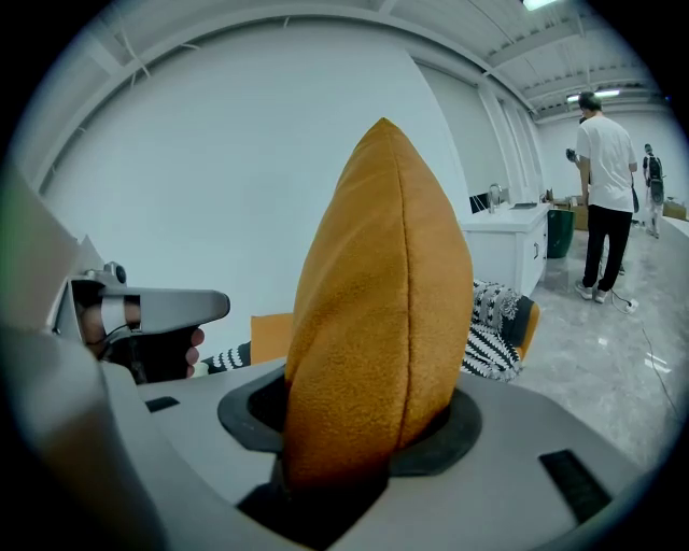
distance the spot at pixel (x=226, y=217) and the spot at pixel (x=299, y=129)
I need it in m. 0.569 meters.
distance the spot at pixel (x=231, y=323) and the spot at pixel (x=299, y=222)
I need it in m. 0.634 meters.
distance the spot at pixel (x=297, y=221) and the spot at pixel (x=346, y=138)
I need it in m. 0.528 meters.
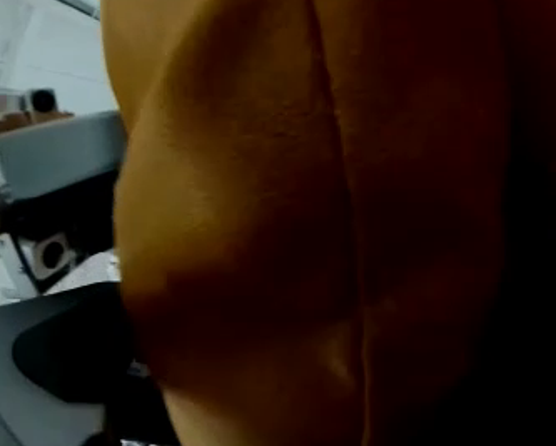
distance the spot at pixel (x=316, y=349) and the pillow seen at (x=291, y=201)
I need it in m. 0.057 meters.
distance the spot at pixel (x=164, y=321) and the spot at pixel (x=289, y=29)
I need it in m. 0.124 meters.
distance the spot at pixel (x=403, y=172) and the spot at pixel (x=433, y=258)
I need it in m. 0.029 meters.
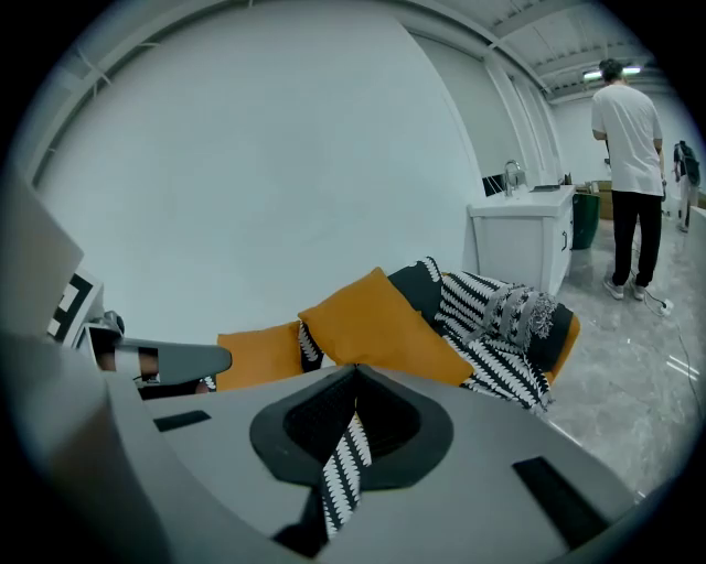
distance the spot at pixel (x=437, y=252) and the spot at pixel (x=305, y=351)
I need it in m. 0.822 meters.
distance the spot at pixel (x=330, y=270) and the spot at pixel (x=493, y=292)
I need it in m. 0.655 meters.
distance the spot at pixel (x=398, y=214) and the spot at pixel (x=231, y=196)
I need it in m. 0.704 meters.
